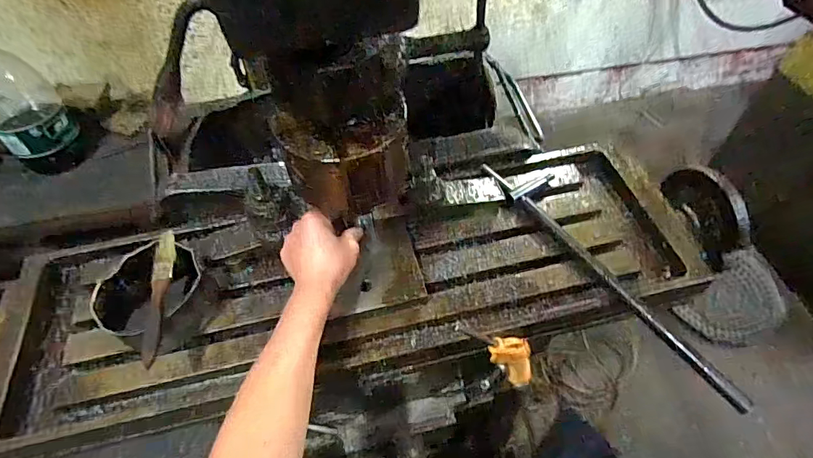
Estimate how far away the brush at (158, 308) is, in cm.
45.6
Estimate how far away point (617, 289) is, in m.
0.520
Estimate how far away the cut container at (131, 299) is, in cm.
49.2
